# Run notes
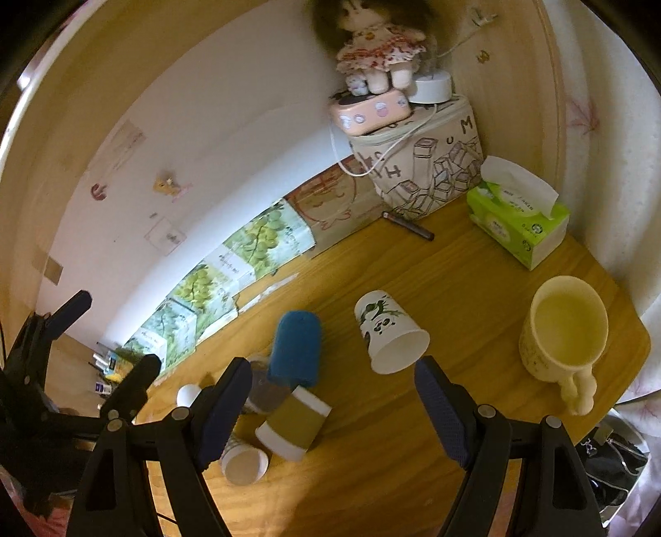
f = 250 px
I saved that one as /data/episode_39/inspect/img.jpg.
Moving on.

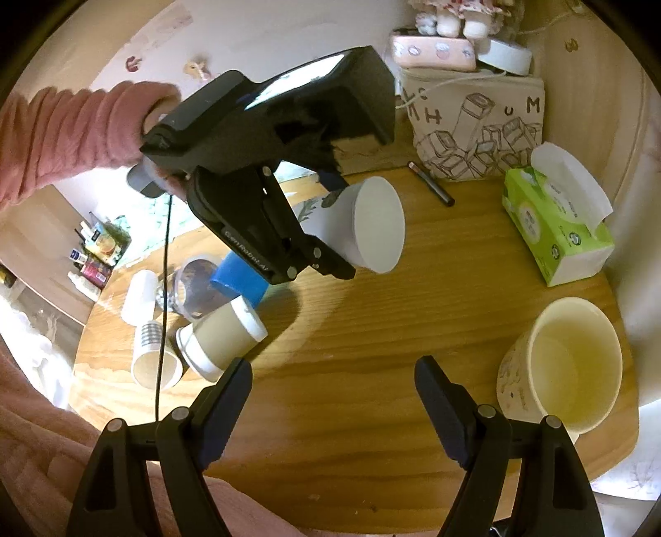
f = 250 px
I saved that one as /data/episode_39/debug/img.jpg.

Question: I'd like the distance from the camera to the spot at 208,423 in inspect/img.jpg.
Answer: About 70 mm

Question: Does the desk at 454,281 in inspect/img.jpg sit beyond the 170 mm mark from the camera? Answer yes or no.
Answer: Yes

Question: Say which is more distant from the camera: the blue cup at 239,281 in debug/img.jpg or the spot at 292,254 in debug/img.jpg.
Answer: The blue cup at 239,281 in debug/img.jpg

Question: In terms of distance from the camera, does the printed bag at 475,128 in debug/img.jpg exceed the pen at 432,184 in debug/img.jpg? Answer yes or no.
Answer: No

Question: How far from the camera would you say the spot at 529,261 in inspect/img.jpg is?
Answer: About 248 mm

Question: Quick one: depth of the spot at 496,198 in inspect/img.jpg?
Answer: About 268 mm

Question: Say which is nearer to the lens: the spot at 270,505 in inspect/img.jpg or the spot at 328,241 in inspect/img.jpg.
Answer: The spot at 270,505 in inspect/img.jpg

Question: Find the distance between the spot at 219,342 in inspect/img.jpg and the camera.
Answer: About 486 mm

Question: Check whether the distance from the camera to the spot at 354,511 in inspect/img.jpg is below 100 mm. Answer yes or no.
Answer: No

